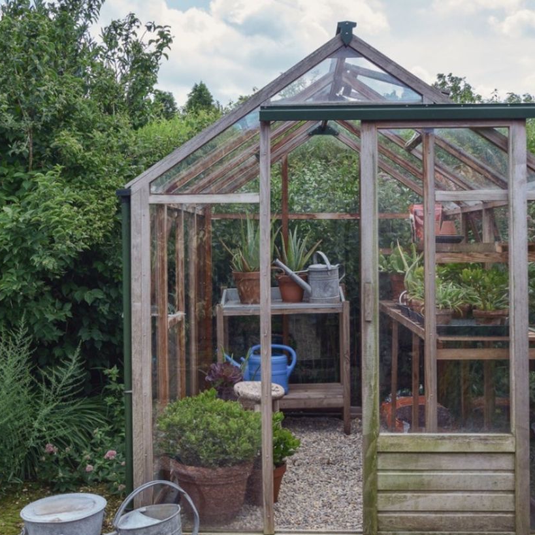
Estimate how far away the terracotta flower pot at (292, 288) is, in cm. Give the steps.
Edges: (284, 273), (284, 302)
True span ≈ 24.0 cm
Apparent span = 302 − 273 = 29 px
Focal length ≈ 690 px
Distance from the camera = focal length × true span / apparent span = 690 × 24.0 / 29 = 571.0 cm
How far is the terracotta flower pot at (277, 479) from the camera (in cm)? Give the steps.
Edges: (261, 461), (249, 505)
True span ≈ 23.4 cm
Apparent span = √((261 − 249)² + (505 − 461)²) = 46 px
Distance from the camera = focal length × true span / apparent span = 690 × 23.4 / 46 = 351.0 cm
